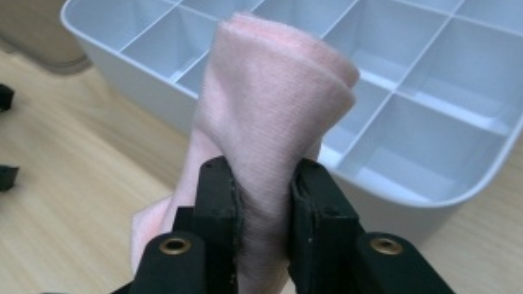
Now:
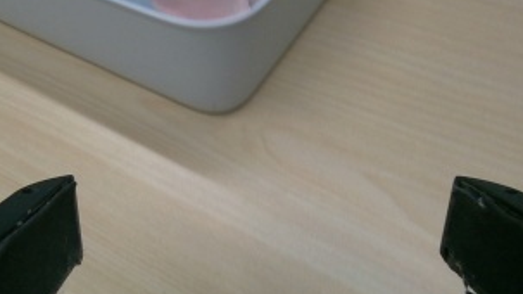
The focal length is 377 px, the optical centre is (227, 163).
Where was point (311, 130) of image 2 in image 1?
[500, 290]
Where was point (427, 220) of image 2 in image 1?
out of view
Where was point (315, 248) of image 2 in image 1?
out of view
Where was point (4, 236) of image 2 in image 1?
on the gripper
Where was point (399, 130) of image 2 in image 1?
out of view
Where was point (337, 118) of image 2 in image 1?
out of view
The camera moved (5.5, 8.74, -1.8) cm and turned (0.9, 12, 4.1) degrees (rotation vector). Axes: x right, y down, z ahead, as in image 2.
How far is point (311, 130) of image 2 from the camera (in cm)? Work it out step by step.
In image 1: (500, 290)
Lens distortion: small
Corrected for the turn = (500, 290) rotated by (-0.9, -12, -4.1) degrees = (402, 266)
Shift in y = 266 - 130 = 136 px
Pixels from centre = 266 - 163 = 103 px
Depth = (focal length · move down - pixels from centre · move ahead) / shift = (377 · 8.74 - 103 · (-1.8)) / 136 = (3294.98 - (-185.4)) / 136 = 3480.38 / 136 = 25.6 cm
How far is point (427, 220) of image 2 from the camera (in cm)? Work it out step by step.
In image 1: out of view, so can't triangulate
Depth ≈ 21.9 cm
